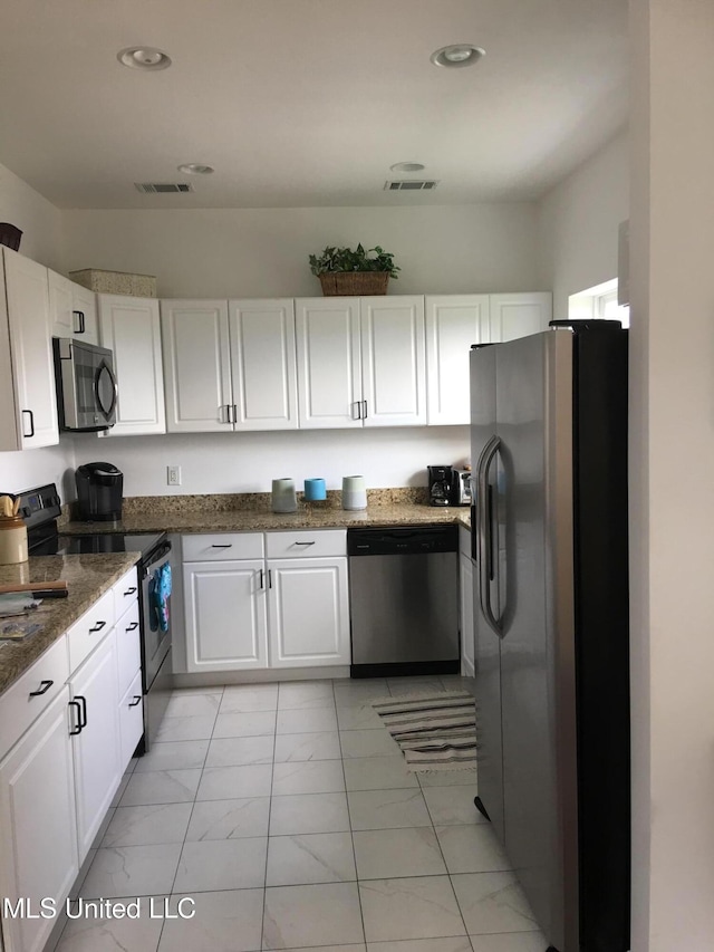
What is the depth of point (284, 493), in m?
4.332
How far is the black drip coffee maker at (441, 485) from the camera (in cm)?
447.7
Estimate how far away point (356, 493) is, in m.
4.379
